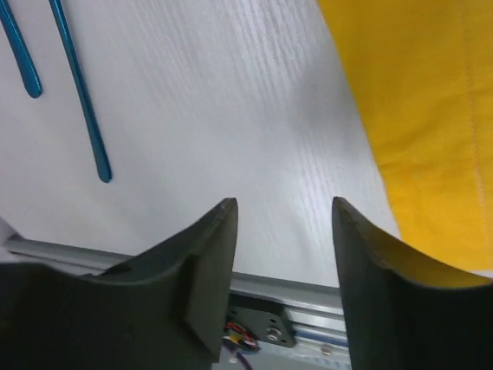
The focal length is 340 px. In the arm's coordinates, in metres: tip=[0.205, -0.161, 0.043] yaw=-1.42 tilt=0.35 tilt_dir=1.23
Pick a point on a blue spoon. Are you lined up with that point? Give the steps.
Blue spoon: at (100, 157)
Going straight down, the gripper lands at: (304, 159)
Error right in the image: about -0.143 m
Error up in the image: about -0.033 m
Image right, in the arm's axes = (cos(yaw), sin(yaw)) = (cos(-1.42), sin(-1.42)) = (0.150, -0.989)
Image up, in the arm's axes = (-sin(yaw), cos(yaw)) = (0.989, 0.150)
Move = error right * image right + error up * image up = -0.143 * (0.150, -0.989) + (-0.033) * (0.989, 0.150) = (-0.054, 0.136) m
Target = tip + move = (0.205, -0.161) + (-0.054, 0.136) = (0.151, -0.025) m
Length of the move = sqrt((-0.054)^2 + 0.136^2) = 0.146 m
Lined up (within 0.02 m)? 0.146 >= 0.02, so no
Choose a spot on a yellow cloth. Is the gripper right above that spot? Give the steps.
Yellow cloth: at (444, 36)
Going straight down, the gripper lands at: (304, 159)
Error right in the image: about 0.048 m
Error up in the image: about 0.070 m
Image right, in the arm's axes = (cos(yaw), sin(yaw)) = (cos(-1.42), sin(-1.42)) = (0.150, -0.989)
Image up, in the arm's axes = (-sin(yaw), cos(yaw)) = (0.989, 0.150)
Move = error right * image right + error up * image up = 0.048 * (0.150, -0.989) + 0.070 * (0.989, 0.150) = (0.076, -0.037) m
Target = tip + move = (0.205, -0.161) + (0.076, -0.037) = (0.281, -0.198) m
Length of the move = sqrt(0.076^2 + (-0.037)^2) = 0.085 m
Lined up (within 0.02 m)? 0.085 >= 0.02, so no
